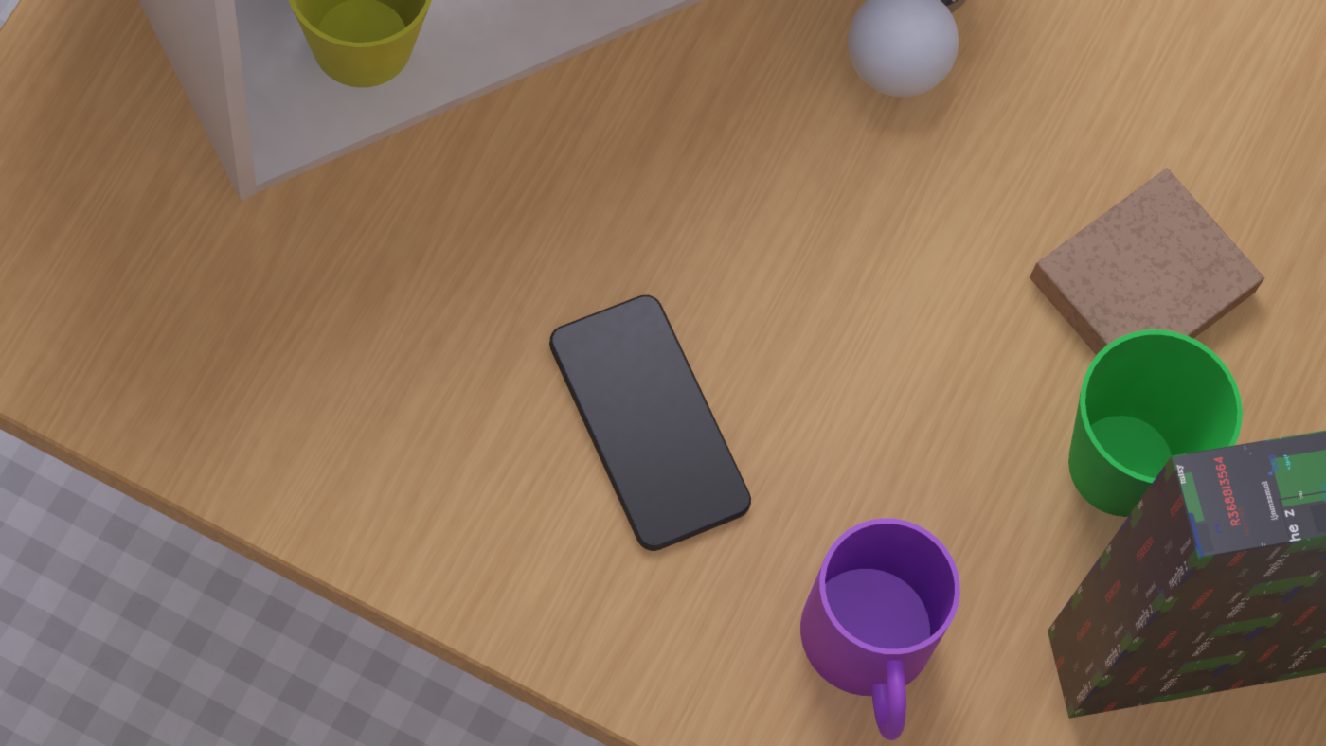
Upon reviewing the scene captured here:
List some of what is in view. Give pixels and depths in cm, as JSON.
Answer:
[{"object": "ball", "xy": [903, 44], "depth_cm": 184.8}, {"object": "box", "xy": [1147, 268], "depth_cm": 185.0}]

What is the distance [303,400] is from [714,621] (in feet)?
0.889

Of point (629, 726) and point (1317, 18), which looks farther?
point (1317, 18)

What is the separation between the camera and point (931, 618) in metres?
1.778

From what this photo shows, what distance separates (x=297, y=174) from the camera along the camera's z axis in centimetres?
185.7

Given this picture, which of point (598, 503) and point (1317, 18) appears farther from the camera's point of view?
point (1317, 18)

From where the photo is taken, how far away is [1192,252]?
1856 millimetres

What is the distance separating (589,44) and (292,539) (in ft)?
1.175

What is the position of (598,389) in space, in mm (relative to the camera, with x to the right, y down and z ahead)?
(-38, 10, 1815)

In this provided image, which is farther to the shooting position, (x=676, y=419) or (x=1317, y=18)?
(x=1317, y=18)

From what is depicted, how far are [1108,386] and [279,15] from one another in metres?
0.544

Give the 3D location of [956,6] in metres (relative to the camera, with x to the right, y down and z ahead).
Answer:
(0.181, -0.227, 1.921)

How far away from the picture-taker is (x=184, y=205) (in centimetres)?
184.5

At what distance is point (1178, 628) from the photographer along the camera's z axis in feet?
5.292

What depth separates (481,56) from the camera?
1.882 metres

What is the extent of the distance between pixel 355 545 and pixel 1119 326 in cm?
46.6

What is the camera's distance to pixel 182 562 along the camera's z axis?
270.5 centimetres

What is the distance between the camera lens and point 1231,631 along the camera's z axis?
164.6cm
